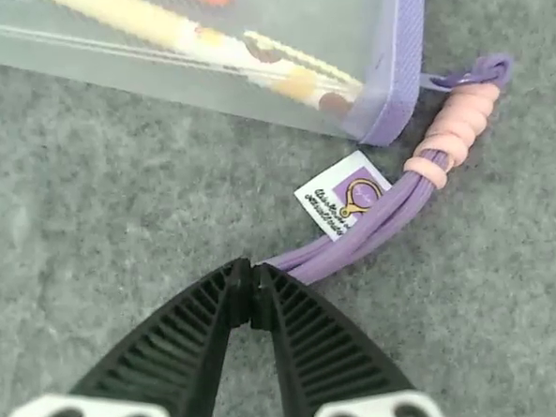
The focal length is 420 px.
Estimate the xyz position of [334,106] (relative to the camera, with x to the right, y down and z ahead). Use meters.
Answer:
(0.019, -0.034, 0.139)

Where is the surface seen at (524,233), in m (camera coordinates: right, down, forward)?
(0.090, 0.009, 0.154)

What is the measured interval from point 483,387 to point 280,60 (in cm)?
13.2

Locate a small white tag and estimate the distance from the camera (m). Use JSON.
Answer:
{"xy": [341, 195], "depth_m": 0.146}

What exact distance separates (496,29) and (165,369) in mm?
165

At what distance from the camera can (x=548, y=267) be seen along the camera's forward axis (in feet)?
0.504

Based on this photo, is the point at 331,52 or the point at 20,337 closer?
the point at 20,337

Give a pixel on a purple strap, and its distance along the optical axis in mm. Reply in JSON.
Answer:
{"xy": [371, 233], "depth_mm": 139}

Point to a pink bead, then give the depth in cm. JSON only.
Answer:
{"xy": [454, 124], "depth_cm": 14.3}

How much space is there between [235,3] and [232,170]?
6.0cm

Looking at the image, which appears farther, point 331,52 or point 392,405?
point 331,52

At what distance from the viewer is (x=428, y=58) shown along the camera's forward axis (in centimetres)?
15.6

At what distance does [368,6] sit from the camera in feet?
0.509

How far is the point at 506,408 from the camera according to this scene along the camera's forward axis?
0.478 ft

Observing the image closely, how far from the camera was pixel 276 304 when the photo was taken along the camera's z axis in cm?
10.8

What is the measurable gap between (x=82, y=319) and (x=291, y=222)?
72mm

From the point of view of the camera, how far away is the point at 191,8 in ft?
0.482

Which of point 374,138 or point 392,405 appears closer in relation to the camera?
point 392,405

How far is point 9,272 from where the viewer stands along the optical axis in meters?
0.131

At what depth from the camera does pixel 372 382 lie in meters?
0.083
